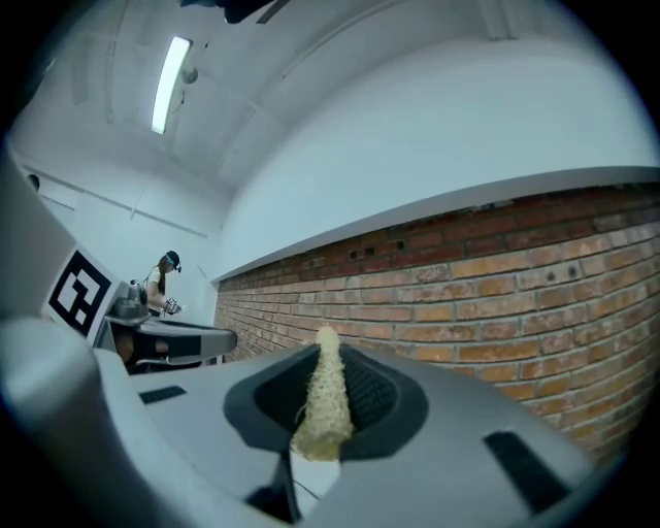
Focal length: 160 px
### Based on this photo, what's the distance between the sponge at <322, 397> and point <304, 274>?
73.2 cm

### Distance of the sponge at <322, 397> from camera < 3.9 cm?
nope

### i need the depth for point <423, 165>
37.1 cm

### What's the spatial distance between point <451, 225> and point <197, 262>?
285.1 cm

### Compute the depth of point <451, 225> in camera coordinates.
41.3 cm

